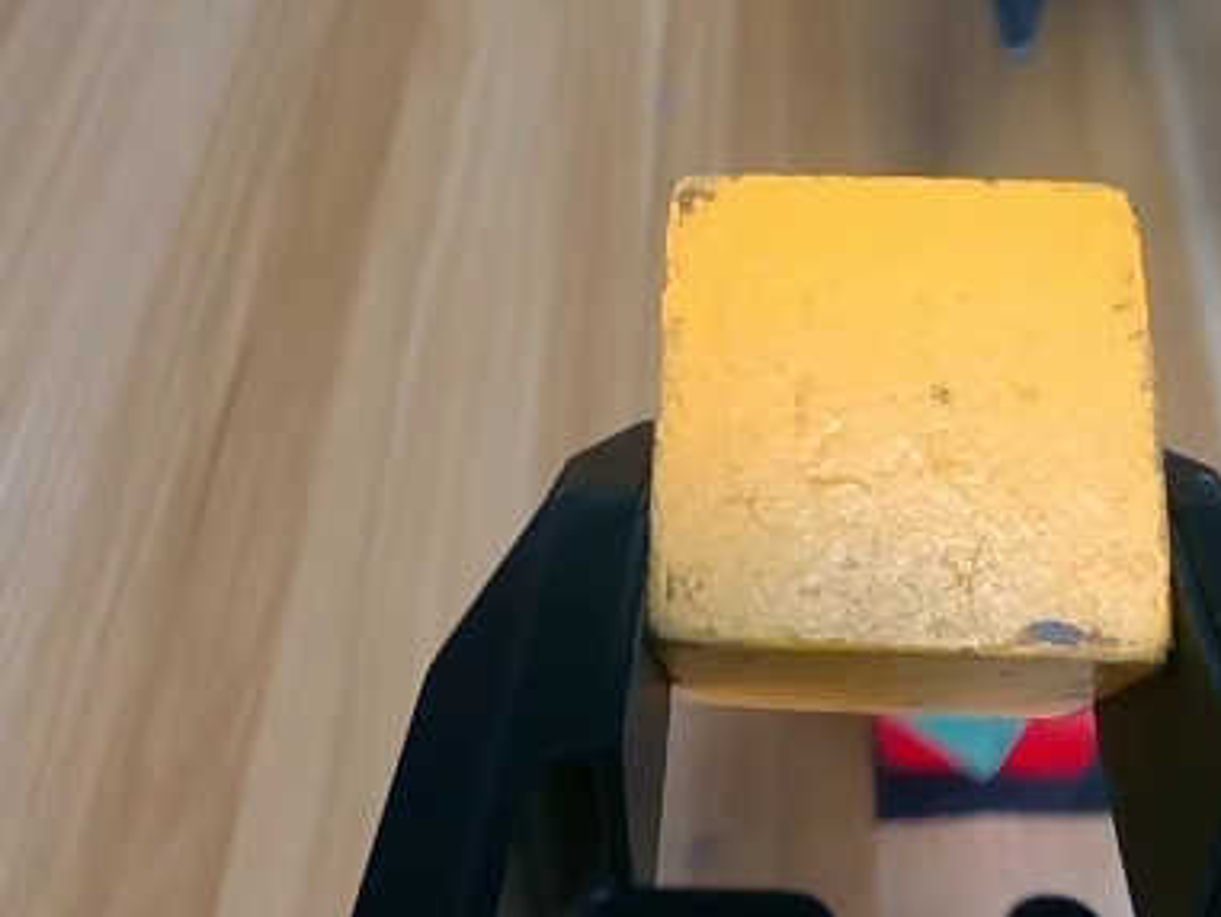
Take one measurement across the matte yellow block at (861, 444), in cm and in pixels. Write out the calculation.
Real size ≈ 3.9 cm
Opposite edges: (656, 441), (1163, 450)
Size in pixels = √((1163 - 656)² + (450 - 441)²) = 507 px
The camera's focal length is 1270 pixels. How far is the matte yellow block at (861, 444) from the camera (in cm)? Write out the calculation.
Depth = focal length × real size / size in pixels = 1270 × 3.9 / 507 = 9.8 cm
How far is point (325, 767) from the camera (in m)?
0.28
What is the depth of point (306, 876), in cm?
26.8
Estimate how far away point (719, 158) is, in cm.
35.7
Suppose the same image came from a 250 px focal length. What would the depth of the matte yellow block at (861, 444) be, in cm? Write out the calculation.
Depth = focal length × real size / size in pixels = 250 × 3.9 / 507 = 1.9 cm
